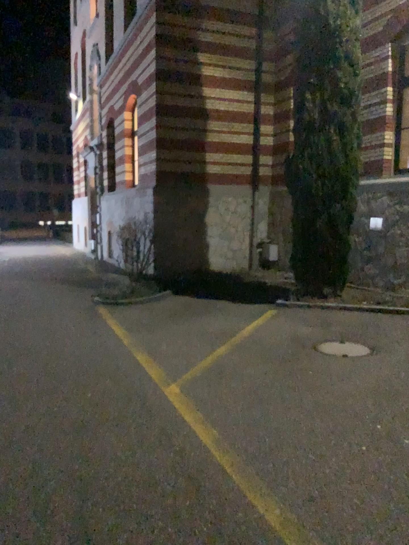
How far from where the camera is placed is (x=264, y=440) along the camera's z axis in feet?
10.3

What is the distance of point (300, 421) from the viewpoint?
135 inches

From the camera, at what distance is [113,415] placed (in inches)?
144

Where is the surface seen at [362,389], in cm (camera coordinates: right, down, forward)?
(140, 109, 403)

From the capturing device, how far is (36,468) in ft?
9.53

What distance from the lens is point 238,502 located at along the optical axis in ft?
8.16

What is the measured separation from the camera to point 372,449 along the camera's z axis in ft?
9.87

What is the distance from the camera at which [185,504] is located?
2.49 m

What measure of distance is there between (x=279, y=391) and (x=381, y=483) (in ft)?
4.80

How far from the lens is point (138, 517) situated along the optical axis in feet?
7.86

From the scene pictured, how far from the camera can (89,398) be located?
4012 mm

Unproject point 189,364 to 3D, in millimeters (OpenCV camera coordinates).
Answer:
(-147, 1023, 4797)

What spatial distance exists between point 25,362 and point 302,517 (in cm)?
354

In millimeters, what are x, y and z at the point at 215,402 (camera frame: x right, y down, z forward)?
(96, 1136, 3824)

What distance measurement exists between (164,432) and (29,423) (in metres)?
1.07
